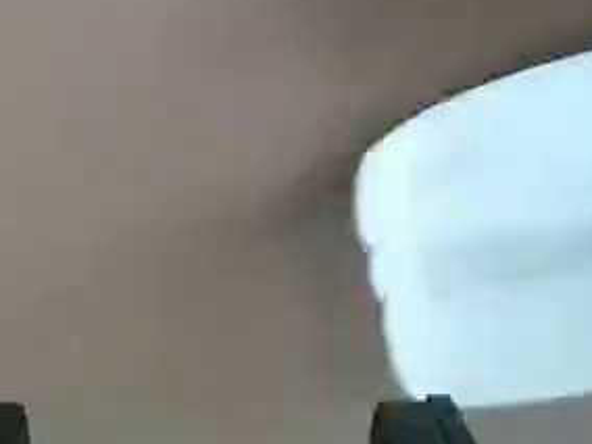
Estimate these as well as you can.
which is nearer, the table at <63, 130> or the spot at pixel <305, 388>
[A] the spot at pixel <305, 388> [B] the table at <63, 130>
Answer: B
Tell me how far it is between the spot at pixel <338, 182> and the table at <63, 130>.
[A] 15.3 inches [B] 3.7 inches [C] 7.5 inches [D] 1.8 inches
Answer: B
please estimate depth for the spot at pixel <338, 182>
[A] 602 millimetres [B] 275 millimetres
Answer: B
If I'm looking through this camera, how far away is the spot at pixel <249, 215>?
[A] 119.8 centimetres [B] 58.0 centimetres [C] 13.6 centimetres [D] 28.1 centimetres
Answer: D
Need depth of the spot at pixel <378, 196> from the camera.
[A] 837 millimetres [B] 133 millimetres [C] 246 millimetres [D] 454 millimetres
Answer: C
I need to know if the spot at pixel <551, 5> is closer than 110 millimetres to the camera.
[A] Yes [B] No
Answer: B
